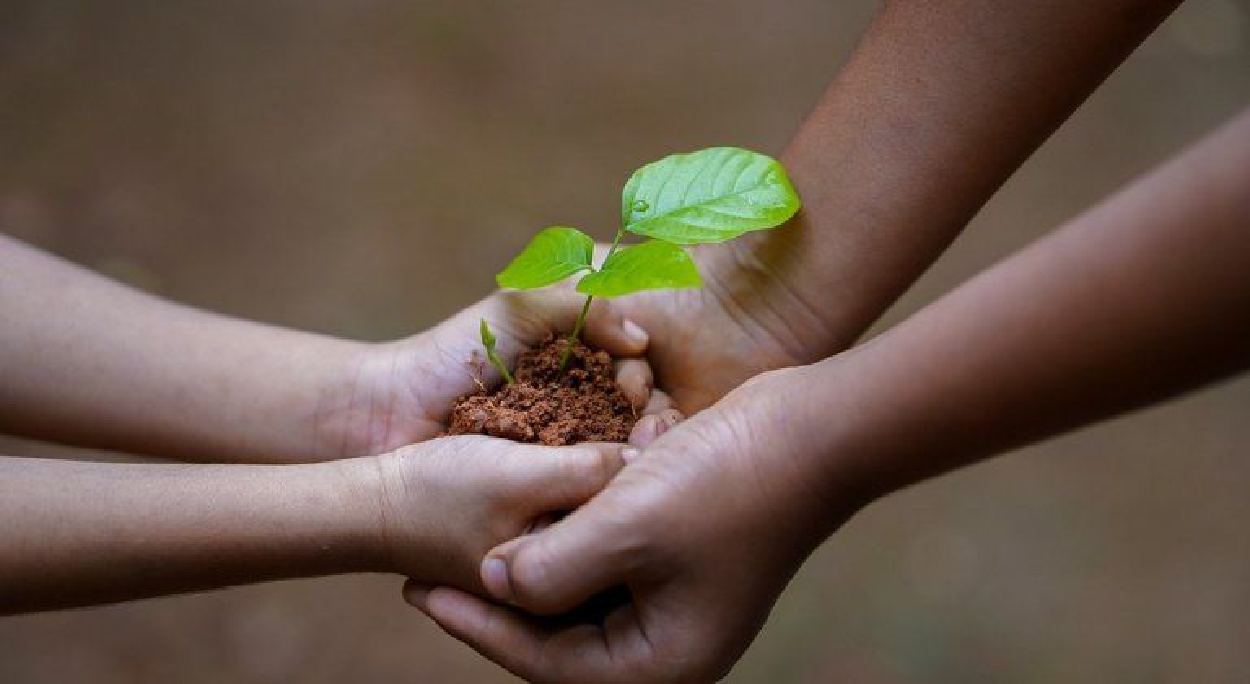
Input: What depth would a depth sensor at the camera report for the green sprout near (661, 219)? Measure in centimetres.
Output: 63.3
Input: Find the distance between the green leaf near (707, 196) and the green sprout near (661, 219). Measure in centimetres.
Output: 2.0
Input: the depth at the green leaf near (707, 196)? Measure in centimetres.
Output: 63.5
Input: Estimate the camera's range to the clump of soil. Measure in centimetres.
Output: 64.0
